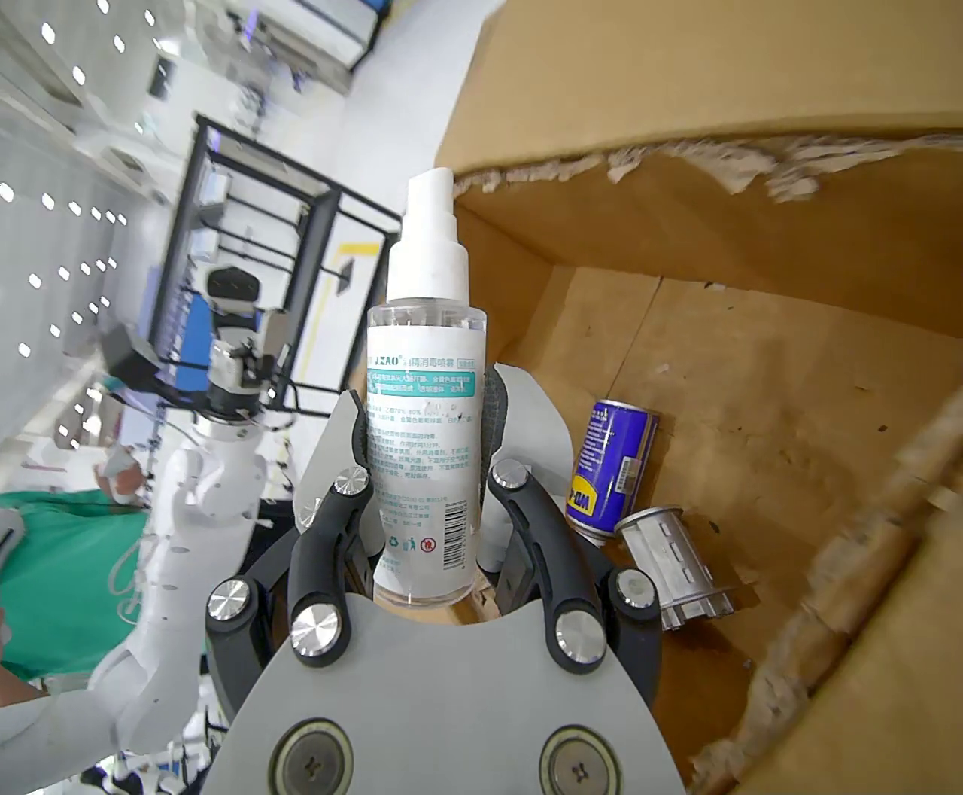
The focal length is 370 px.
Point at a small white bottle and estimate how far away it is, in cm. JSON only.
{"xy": [426, 338], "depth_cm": 10.1}
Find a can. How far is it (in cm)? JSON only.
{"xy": [620, 434], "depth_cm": 25.2}
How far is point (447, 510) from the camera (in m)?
0.111
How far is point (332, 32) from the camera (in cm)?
330.1
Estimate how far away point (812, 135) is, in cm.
10.2
